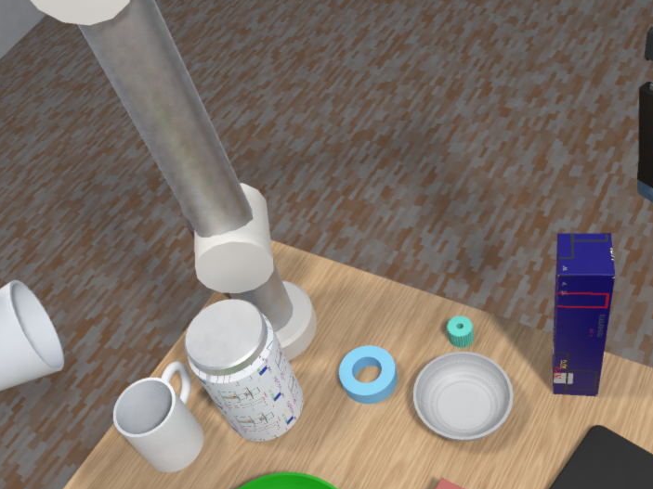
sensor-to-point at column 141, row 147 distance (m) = 2.6
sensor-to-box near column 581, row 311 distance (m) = 0.6
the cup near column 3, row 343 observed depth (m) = 0.6
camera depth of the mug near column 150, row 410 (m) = 0.8
